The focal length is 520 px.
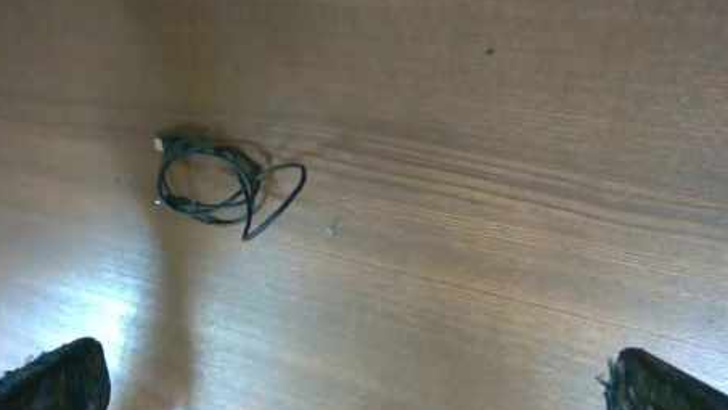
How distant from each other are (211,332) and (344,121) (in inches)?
9.46

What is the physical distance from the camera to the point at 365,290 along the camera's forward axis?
43.5cm

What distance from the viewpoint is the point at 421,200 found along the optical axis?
0.408 meters

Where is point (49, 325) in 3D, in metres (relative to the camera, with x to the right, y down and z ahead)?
(-0.348, 0.133, 0.580)

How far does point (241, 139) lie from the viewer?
46.1 centimetres

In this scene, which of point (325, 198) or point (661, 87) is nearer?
point (661, 87)

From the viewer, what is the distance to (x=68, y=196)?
54.5 cm

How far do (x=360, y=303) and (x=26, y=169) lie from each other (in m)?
0.404

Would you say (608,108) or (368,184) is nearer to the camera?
(608,108)

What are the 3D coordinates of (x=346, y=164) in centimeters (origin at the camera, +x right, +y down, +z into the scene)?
(-1.4, -3.3, 42.7)

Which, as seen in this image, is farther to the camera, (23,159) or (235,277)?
(23,159)

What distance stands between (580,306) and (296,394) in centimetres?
25.5

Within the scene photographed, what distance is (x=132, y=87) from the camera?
49.7cm

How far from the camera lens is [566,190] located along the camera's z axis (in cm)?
36.9

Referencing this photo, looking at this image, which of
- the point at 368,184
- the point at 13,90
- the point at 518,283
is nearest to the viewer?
the point at 518,283

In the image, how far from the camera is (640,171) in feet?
1.148

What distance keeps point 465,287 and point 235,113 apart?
0.246m

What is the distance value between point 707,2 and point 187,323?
495 millimetres

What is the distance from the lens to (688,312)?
352 mm

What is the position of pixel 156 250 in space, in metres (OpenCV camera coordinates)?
(-0.202, 0.044, 0.511)

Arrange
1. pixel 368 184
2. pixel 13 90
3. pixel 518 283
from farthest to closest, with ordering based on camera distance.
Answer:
pixel 13 90 → pixel 368 184 → pixel 518 283

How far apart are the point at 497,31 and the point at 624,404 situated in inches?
12.83

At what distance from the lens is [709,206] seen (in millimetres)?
338
